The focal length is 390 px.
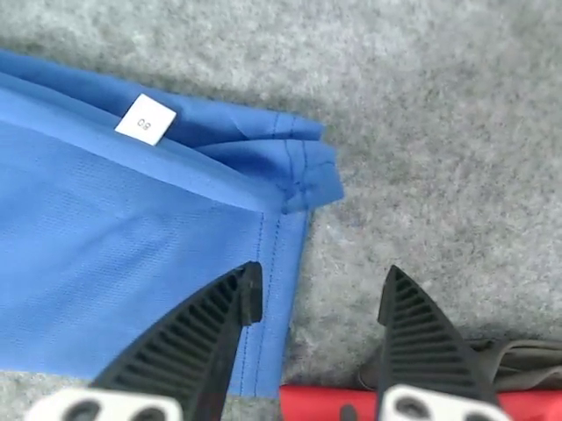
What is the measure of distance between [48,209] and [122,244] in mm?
31

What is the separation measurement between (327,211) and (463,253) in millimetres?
65

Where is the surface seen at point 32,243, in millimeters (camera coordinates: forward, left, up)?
(164, 105, -13)

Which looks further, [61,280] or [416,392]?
[61,280]

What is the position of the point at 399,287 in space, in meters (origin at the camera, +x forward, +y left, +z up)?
(0.116, -0.032, -0.022)

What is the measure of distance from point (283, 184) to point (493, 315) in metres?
0.12

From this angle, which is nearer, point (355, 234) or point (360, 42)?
point (360, 42)

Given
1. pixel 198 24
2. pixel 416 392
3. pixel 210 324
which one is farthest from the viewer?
pixel 198 24

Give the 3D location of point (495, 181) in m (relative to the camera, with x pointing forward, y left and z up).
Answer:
(0.169, -0.088, 0.013)

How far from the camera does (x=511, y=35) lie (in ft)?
0.49

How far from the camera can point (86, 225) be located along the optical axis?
16.2cm

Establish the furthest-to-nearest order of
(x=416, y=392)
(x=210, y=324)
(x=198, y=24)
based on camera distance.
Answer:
(x=198, y=24)
(x=210, y=324)
(x=416, y=392)

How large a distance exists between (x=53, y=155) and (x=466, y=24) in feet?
0.55

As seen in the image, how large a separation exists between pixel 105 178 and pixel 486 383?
0.15 metres

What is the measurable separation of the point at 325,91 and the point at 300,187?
0.04 m

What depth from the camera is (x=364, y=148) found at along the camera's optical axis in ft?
0.54

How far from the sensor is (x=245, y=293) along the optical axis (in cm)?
11.6

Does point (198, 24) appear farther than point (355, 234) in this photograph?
No

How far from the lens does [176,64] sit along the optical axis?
0.498ft

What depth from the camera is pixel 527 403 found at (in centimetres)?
16.6

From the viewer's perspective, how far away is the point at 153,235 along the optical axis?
0.562ft

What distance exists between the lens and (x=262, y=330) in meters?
0.19

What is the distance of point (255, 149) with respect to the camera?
0.504 feet
